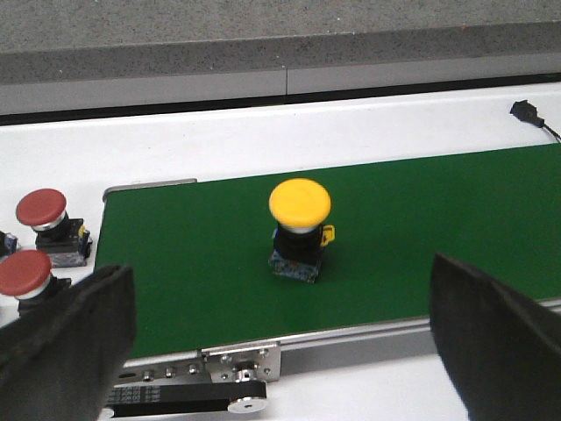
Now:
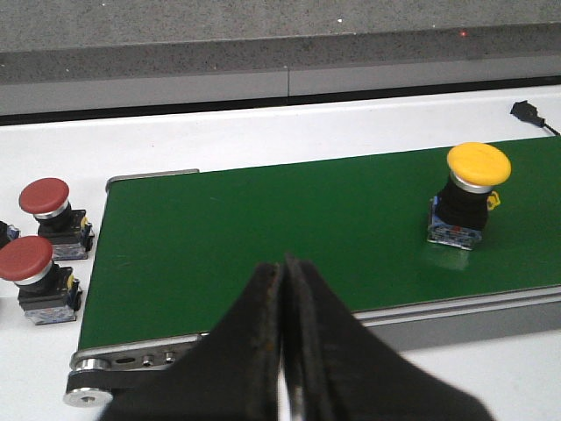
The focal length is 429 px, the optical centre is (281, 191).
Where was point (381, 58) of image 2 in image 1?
[381, 57]
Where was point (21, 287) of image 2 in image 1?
[21, 300]
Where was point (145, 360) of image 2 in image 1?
[146, 376]
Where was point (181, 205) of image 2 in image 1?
[178, 217]
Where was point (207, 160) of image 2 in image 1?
[202, 163]
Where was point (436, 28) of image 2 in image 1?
[437, 27]
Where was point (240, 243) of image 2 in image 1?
[238, 257]
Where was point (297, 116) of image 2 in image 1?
[295, 115]
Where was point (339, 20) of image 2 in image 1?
[338, 18]
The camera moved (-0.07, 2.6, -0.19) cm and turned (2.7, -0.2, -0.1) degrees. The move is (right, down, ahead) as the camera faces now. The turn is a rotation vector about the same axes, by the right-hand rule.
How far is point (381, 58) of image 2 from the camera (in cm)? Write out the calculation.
Same point in image 1: (381, 57)
Lens distortion: small
Corrected for the turn = (381, 57) rotated by (-2.7, 0.2, 0.1) degrees = (381, 79)
Shift in y = 79 − 58 = 21 px
Pixels from centre = 79 − 191 = -112 px
Depth = (focal length × move down − pixels from centre × move ahead) ÷ shift = (429 × 2.6 − (-112) × (-0.19)) ÷ 21 = (1115.4 − 21.28) ÷ 21 = 1094.12 ÷ 21 = 52.1 cm
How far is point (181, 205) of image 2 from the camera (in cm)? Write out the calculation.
Same point in image 1: (178, 217)
Lens distortion: small
Corrected for the turn = (178, 217) rotated by (-2.7, 0.2, 0.1) degrees = (179, 237)
Shift in y = 237 − 205 = 32 px
Pixels from centre = 237 − 191 = 46 px
Depth = (focal length × move down − pixels from centre × move ahead) ÷ shift = (429 × 2.6 − 46 × (-0.19)) ÷ 32 = (1115.4 − (-8.74)) ÷ 32 = 1124.14 ÷ 32 = 35.1 cm
